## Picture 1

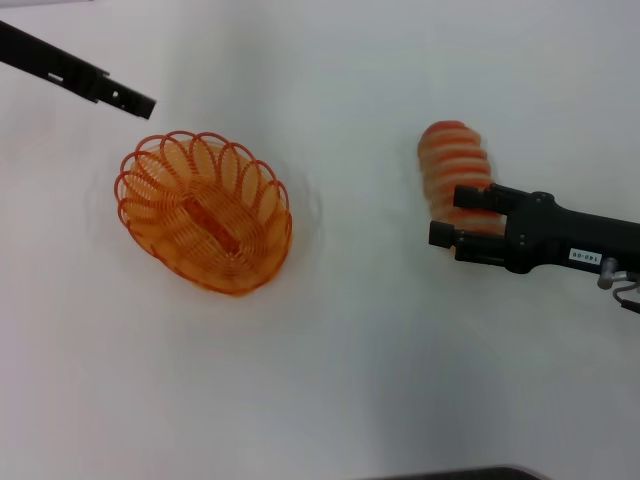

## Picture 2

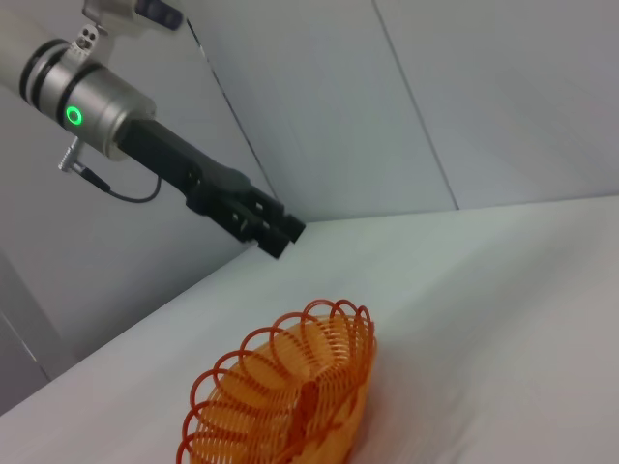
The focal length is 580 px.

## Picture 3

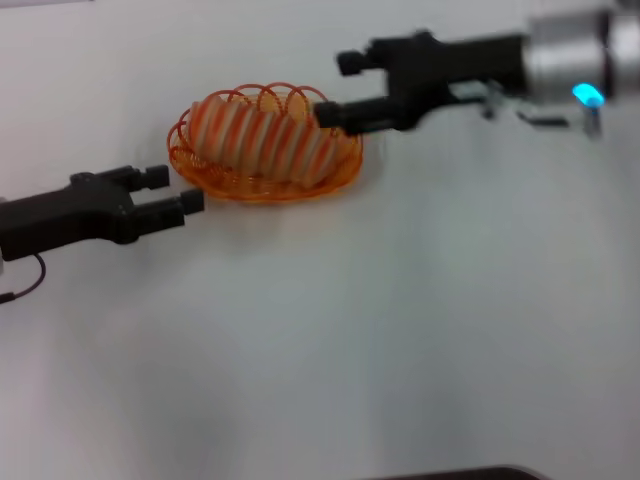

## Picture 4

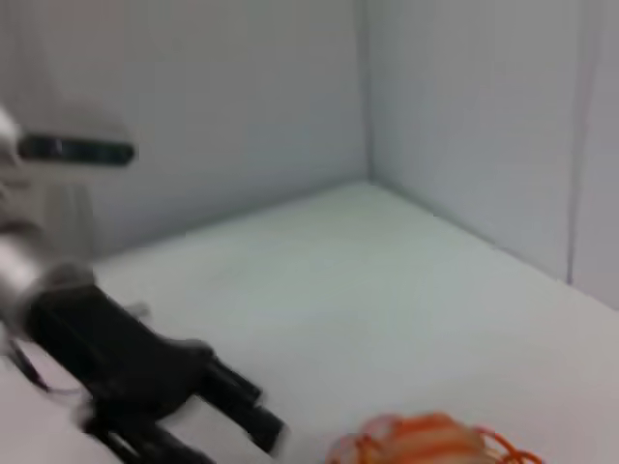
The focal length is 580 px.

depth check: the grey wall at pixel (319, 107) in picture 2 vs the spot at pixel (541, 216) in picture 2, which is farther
My answer is the grey wall at pixel (319, 107) in picture 2.

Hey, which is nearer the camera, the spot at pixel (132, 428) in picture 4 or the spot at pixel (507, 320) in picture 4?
The spot at pixel (132, 428) in picture 4 is nearer the lens.

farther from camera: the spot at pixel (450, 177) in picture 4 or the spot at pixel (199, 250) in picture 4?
The more distant is the spot at pixel (199, 250) in picture 4.

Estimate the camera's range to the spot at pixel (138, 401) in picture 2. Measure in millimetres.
583 mm or so.

